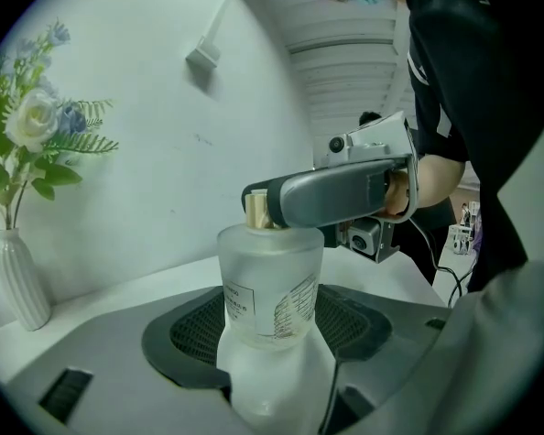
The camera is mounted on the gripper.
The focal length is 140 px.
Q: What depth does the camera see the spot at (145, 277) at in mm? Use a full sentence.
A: The spot at (145, 277) lies at roughly 215 mm from the camera.
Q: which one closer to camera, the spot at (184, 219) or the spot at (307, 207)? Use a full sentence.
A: Of the spot at (307, 207) and the spot at (184, 219), the one nearer the lens is the spot at (307, 207).
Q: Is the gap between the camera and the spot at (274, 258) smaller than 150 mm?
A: Yes.
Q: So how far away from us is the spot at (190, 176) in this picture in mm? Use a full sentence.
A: The estimated depth of the spot at (190, 176) from the camera is 319 mm.
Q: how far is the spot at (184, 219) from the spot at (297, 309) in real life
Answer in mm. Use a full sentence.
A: The spot at (184, 219) lies at a distance from the spot at (297, 309) of about 340 mm.
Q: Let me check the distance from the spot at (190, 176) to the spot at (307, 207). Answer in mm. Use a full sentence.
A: The distance from the spot at (190, 176) to the spot at (307, 207) is 356 mm.
